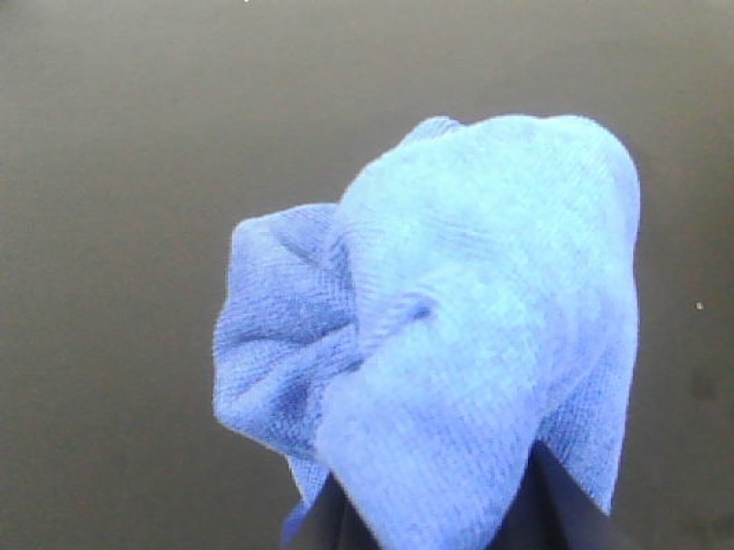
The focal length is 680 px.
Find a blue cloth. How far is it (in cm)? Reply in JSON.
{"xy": [425, 325], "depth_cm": 9.4}
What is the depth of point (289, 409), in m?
0.12
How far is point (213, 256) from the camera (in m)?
0.47
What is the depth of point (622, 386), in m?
0.13
